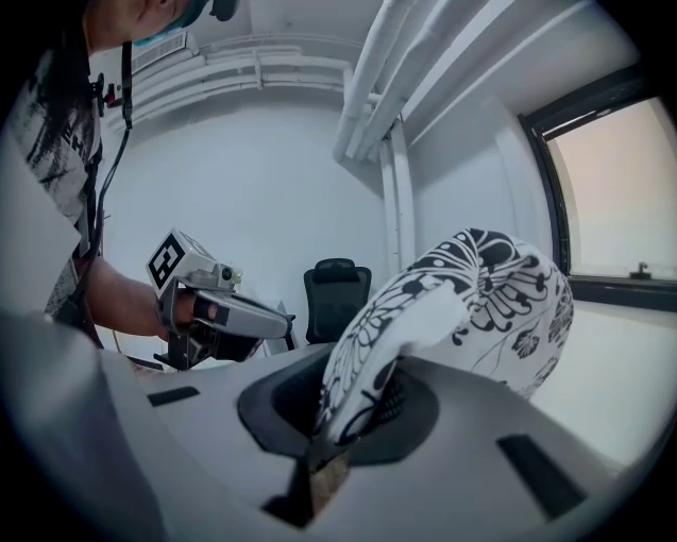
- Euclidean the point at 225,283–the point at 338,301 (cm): 103.4
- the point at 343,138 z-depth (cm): 103.4
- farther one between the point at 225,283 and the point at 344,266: point at 344,266
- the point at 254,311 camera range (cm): 14.4
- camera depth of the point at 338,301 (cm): 119.4
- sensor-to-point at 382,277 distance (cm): 146.8
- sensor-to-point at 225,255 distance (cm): 118.2
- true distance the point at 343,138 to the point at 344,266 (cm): 100.5
